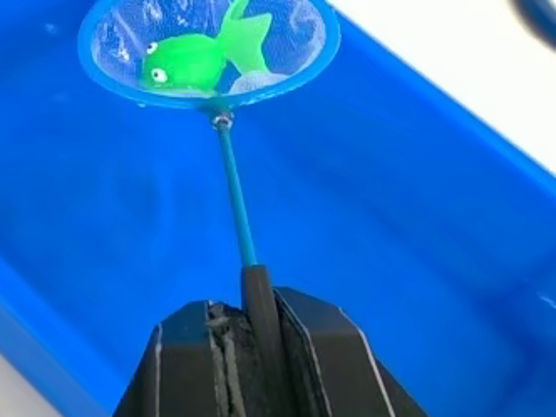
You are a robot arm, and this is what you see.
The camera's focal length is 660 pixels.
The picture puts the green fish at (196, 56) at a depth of 20 centimeters.
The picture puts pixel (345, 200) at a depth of 33 centimeters.
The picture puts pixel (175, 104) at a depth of 18 centimeters.
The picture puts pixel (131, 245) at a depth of 28 centimeters.
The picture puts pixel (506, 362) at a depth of 31 centimeters.
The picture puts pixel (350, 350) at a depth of 7 centimeters.
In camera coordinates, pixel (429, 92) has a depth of 30 centimeters.
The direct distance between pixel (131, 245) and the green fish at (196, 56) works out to 11 centimeters.
